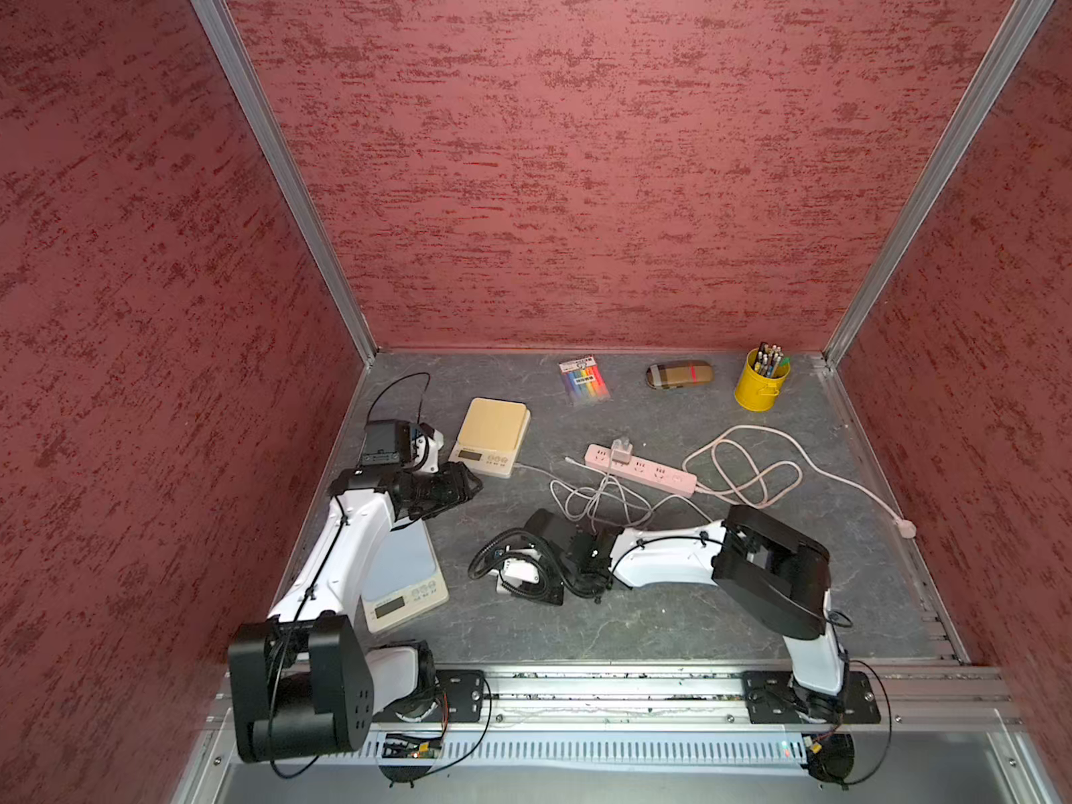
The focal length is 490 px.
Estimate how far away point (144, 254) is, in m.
0.623
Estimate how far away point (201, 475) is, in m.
0.720
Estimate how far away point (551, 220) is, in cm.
97.8
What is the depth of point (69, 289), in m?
0.533
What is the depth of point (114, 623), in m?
0.589
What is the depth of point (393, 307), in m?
1.166
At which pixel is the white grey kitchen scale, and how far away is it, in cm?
(418, 586), 84.6 cm
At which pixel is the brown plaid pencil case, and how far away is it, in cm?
(681, 372), 117.7 cm
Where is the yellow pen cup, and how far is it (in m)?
(756, 392), 1.071 m
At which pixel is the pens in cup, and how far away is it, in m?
(768, 360), 0.992 m
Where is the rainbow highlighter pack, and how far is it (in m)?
(585, 380), 1.151 m
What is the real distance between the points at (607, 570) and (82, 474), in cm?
62.0
